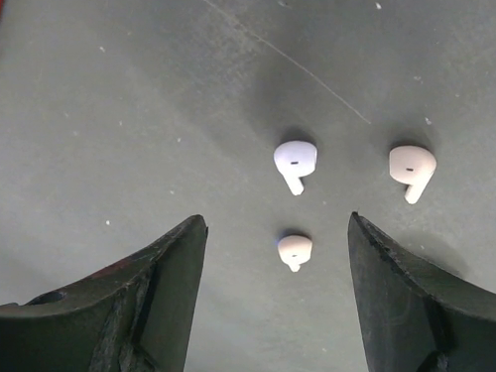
The tiny white earbud at (294, 247) lies at roughly 8 inches from the camera.
